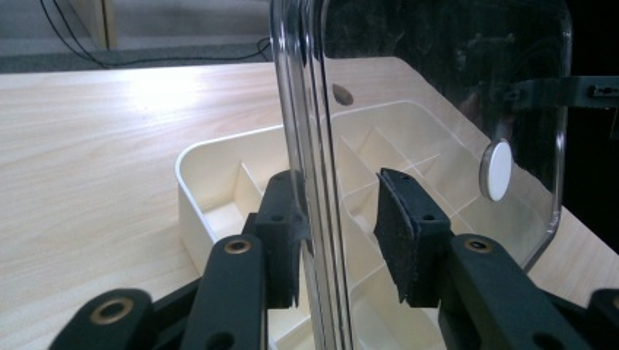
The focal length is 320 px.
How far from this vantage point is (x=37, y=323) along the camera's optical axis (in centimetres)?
18.7

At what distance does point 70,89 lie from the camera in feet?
0.994

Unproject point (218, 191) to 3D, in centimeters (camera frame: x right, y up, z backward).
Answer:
(-7.6, -1.4, -26.3)

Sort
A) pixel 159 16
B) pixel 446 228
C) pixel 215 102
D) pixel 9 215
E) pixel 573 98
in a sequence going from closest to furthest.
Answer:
1. pixel 446 228
2. pixel 9 215
3. pixel 573 98
4. pixel 215 102
5. pixel 159 16

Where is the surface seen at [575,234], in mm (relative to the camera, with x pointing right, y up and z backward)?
(394, -87, -465)

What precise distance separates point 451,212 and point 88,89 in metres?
0.346

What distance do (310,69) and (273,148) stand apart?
193mm

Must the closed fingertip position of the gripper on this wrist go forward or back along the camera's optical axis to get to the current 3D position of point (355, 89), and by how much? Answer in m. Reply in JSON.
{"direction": "forward", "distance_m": 0.026}

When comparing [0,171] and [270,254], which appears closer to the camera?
[270,254]

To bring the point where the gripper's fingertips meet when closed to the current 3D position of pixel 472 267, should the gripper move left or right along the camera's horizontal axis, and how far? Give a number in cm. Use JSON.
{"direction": "right", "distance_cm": 2.3}

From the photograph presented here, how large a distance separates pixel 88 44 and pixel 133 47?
0.168 m

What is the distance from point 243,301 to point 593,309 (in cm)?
6.3

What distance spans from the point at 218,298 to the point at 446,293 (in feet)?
0.166

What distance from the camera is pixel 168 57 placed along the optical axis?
1.433 metres

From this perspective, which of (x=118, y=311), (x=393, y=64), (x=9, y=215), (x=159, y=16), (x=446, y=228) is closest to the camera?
(x=118, y=311)

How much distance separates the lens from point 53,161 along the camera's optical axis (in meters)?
0.253

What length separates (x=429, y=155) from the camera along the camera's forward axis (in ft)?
0.655

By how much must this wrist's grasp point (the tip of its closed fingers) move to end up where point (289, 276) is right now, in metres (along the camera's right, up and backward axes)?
(-0.014, -0.018, 0.035)

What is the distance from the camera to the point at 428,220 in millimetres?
75

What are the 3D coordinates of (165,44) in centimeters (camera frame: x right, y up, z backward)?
(-67.7, 61.5, -148.0)

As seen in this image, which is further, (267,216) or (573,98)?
(573,98)

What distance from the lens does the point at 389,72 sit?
0.532ft

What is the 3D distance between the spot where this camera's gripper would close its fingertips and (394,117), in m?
0.079

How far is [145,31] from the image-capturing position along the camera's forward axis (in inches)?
57.39

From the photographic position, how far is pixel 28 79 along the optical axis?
11.57 inches

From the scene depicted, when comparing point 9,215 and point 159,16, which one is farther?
point 159,16

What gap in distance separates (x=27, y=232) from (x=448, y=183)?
0.944 feet
